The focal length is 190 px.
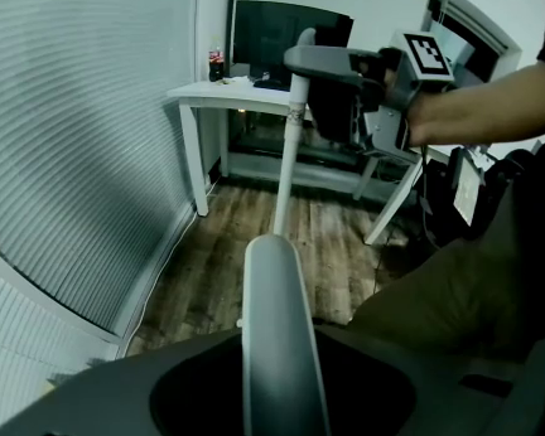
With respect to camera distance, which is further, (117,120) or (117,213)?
(117,213)

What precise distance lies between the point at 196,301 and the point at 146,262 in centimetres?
32.9

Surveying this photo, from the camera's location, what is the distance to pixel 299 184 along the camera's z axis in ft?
5.252

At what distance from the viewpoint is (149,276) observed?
2.669 ft

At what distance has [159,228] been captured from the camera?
93.6 cm

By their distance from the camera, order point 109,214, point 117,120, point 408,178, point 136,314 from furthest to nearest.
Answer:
1. point 408,178
2. point 136,314
3. point 109,214
4. point 117,120

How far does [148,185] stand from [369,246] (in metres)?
1.325

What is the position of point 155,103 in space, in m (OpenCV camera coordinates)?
(-0.505, -0.508, 0.706)

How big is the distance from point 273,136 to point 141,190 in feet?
5.512

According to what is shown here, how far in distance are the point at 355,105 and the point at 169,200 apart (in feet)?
3.426

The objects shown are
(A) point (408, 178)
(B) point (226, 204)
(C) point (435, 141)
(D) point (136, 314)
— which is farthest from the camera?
(B) point (226, 204)

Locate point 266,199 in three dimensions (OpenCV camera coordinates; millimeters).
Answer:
(-42, -136, 1402)

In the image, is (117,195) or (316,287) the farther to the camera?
(316,287)

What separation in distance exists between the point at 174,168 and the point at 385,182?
5.698 ft

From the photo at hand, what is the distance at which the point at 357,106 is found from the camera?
19.1 cm

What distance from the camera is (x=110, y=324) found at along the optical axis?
0.575 m

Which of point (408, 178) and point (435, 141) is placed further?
point (408, 178)

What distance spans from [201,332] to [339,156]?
1987 millimetres

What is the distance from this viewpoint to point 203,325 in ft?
2.371

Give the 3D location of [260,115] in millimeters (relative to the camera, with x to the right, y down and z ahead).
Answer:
(-163, -1377, 2413)

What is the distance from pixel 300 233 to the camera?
1.190 m

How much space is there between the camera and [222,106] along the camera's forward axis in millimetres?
744

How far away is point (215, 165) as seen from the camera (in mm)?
1505
